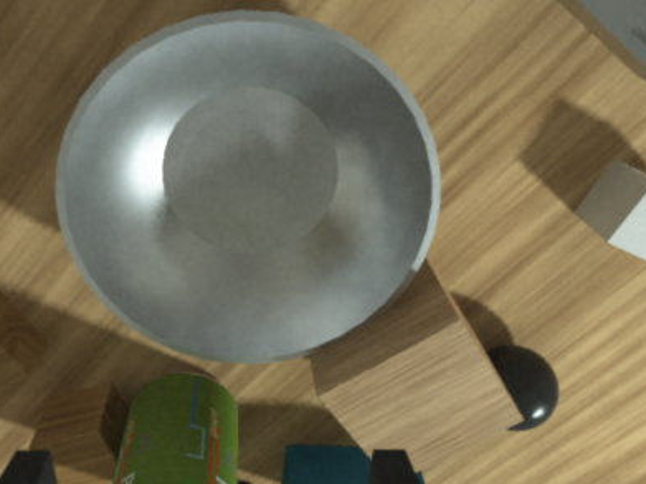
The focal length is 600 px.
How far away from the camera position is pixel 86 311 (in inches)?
10.41

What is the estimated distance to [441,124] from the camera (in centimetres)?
24.4

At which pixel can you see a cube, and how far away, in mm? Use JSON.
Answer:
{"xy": [415, 379], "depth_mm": 226}

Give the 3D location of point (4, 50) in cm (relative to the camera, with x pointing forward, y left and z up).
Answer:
(21.0, 11.5, 6.9)

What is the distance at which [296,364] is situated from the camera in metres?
0.29

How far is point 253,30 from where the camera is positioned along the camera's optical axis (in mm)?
189

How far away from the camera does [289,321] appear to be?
247mm

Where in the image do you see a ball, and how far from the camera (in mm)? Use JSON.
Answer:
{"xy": [526, 384], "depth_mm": 269}

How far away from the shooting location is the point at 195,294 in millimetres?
245

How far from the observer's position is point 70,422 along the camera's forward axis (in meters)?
0.26

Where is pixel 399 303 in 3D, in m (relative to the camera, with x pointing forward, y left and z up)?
(0.241, -0.030, -0.024)

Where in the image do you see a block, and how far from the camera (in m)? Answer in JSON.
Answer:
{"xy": [638, 212], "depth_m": 0.241}

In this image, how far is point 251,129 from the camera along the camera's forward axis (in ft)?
0.76

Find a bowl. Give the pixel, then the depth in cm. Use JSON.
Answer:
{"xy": [248, 187], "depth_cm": 24.2}
